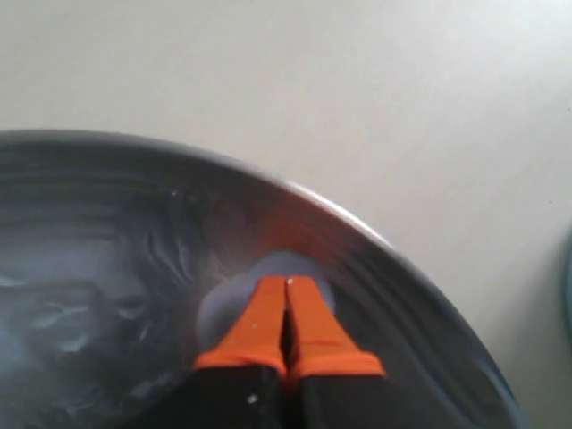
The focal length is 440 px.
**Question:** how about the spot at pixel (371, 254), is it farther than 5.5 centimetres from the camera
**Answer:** Yep

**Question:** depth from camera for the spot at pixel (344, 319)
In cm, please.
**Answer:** 13.3

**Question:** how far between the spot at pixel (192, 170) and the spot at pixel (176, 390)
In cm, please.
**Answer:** 6.4

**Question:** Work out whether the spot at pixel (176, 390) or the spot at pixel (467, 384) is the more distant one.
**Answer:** spot at pixel (467, 384)

